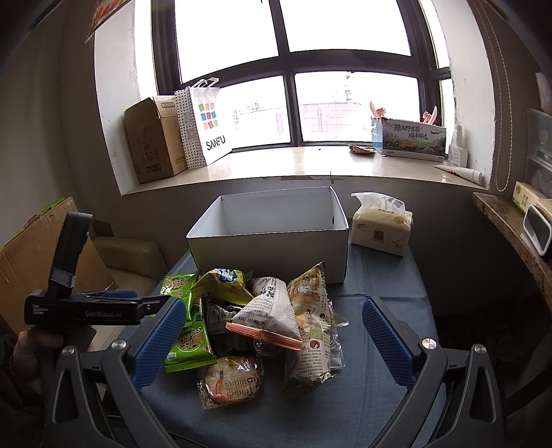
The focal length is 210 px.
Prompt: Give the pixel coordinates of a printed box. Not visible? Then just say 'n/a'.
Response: (410, 137)

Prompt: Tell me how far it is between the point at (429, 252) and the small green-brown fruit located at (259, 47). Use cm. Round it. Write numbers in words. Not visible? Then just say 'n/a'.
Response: n/a

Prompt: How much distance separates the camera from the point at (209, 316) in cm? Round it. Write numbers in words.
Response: thirty-one centimetres

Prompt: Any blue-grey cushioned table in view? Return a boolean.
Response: true

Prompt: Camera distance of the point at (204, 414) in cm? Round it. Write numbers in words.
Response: twenty centimetres

